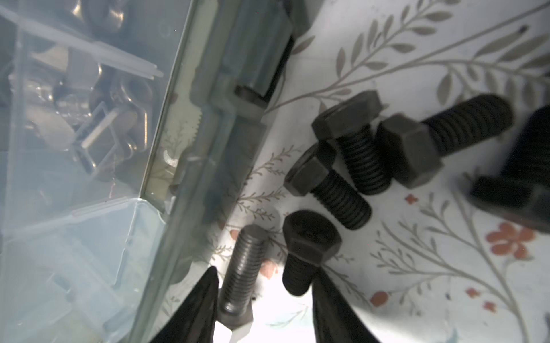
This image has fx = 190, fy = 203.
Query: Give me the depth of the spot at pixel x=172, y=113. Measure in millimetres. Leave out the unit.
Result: 112
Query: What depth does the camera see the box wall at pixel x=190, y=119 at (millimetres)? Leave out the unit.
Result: 108
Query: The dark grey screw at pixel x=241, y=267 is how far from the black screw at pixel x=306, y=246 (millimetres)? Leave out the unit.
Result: 36
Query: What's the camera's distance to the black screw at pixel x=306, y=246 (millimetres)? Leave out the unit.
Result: 76
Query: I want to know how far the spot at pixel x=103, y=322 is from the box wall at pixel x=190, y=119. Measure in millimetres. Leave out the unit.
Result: 87
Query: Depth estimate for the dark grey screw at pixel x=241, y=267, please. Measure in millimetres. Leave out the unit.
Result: 92
